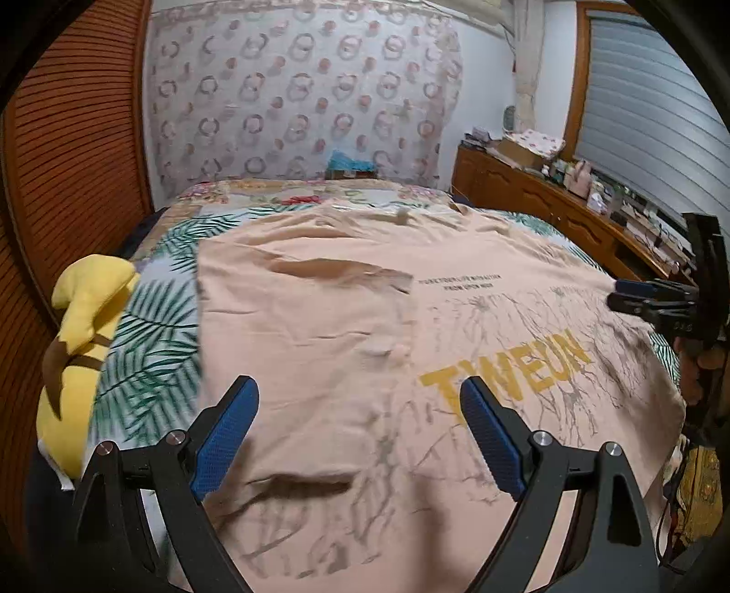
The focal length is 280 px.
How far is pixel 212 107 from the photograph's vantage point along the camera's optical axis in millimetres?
1379

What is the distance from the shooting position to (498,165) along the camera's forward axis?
1585 millimetres

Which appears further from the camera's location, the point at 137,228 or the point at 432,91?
the point at 432,91

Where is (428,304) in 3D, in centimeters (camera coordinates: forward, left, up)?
(23.9, -6.1, 0.2)

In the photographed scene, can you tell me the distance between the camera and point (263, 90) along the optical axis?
1404mm

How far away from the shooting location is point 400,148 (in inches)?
74.05

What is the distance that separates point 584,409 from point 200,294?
34.0 centimetres

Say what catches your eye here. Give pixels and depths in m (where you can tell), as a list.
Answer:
- yellow plush toy (78,347)
- peach T-shirt (365,319): 0.214 m
- slatted wooden wardrobe (69,160)
- leaf-print bedcover (155,338): 0.179 m

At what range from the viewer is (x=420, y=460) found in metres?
0.138

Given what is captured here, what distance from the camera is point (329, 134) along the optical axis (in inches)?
68.45

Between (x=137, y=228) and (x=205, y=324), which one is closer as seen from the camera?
(x=205, y=324)

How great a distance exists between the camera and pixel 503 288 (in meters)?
0.272

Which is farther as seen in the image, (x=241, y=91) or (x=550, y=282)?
(x=241, y=91)

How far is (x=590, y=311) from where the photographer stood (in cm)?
26.3

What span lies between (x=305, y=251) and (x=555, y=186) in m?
1.752

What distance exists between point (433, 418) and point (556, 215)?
1603 mm

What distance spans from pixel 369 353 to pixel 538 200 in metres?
1.684

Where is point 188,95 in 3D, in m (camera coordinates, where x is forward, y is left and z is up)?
(1.252, 1.160, 1.456)
